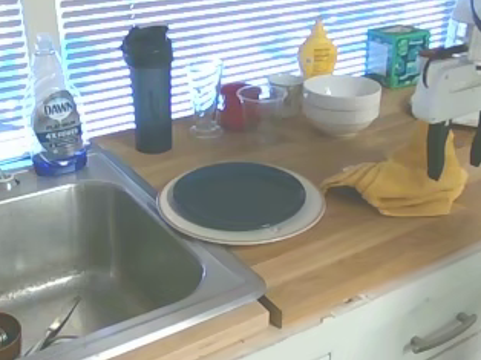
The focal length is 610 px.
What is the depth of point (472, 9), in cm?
68.5
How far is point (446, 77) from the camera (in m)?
0.79
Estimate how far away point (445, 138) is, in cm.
84.4
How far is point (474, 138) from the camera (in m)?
0.91
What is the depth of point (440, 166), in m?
0.86
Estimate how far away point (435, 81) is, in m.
0.78
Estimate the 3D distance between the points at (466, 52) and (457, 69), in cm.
2.7
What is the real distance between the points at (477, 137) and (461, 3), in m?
0.22
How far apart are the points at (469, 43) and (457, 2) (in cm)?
5.8
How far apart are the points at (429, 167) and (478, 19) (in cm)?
26.4
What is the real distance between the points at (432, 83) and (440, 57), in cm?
3.4
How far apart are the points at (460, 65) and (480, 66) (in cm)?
3.5
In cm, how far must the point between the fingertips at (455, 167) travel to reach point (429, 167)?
5.0
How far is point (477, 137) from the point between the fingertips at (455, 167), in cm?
5.6
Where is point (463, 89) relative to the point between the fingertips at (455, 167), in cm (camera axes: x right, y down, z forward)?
-3.0, -10.4, -9.0
